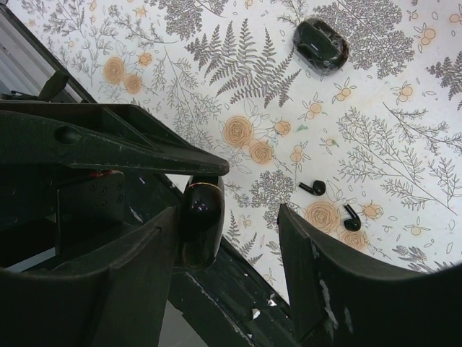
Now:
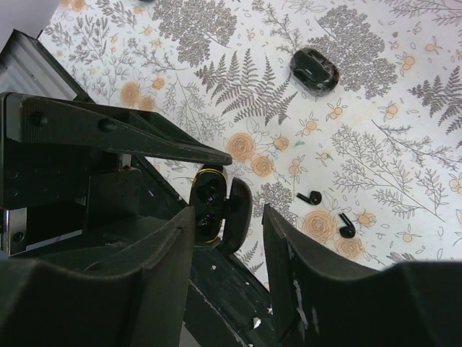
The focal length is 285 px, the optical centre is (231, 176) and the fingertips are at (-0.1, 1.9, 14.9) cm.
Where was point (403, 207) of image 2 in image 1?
[412, 198]
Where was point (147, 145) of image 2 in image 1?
[122, 156]
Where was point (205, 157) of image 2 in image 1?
[196, 168]
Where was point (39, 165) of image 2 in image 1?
out of view
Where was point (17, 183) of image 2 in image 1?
out of view
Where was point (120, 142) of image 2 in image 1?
[87, 155]
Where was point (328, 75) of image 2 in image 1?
[336, 51]
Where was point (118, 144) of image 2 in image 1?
[85, 158]
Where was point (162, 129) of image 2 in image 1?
[144, 127]
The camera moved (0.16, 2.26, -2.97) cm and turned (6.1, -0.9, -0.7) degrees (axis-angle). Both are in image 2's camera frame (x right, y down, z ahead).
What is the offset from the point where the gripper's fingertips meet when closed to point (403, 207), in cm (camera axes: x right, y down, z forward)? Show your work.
In image 1: (412, 198)
Lens distortion: small
Corrected for the turn = (412, 198) rotated by (-6.1, 0.9, 0.7) degrees = (421, 232)
Parallax in y = 232 − 207 = 25 px
Pixels from centre = 232 − 176 = 56 px
Depth = (focal length × move down − pixels from centre × move ahead) ÷ parallax = (285 × 2.26 − 56 × (-2.97)) ÷ 25 = (644.1 − (-166.32)) ÷ 25 = 810.42 ÷ 25 = 32.4 cm
Right of the camera ≈ 19.8 cm
Down from the camera ≈ 3.5 cm
Offset = (right, down, depth) − fingertips = (19.8, 3.5, 32.4) − (-0.1, 1.9, 14.9) = (19.9, 1.6, 17.5) cm
Between the fingers? no
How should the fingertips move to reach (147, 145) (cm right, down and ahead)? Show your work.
In image 1: (122, 156)
Lens distortion: small
Corrected for the turn = (122, 156) rotated by (-6.1, 0.9, 0.7) degrees = (127, 185)
Parallax in y = 185 − 145 = 40 px
Pixels from centre = 185 − 176 = 9 px
Depth = (focal length × move down − pixels from centre × move ahead) ÷ parallax = (285 × 2.26 − 9 × (-2.97)) ÷ 40 = (644.1 − (-26.73)) ÷ 40 = 670.83 ÷ 40 = 16.8 cm
Right of the camera = (x − centre x) × depth ÷ focal length = (147 − 231) × 16.8 ÷ 285 = -5.0 cm
Down from the camera = (y − centre y) × depth ÷ focal length = (145 − 176) × 16.8 ÷ 285 = -1.8 cm
Offset = (right, down, depth) − fingertips = (-5.0, -1.8, 16.8) − (-0.1, 1.9, 14.9) = (-4.9, -3.7, 1.9) cm
Between the fingers? no
